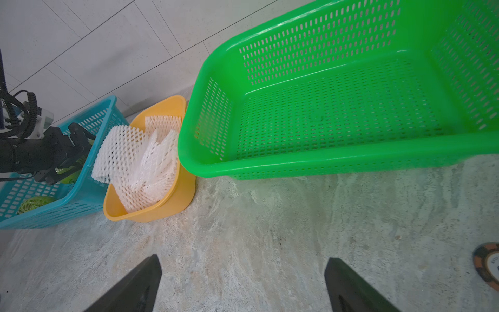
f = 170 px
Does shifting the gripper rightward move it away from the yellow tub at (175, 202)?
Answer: yep
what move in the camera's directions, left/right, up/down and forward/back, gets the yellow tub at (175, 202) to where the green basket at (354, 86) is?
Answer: 29.3 centimeters right, 17.7 centimeters up, 0.4 centimeters forward
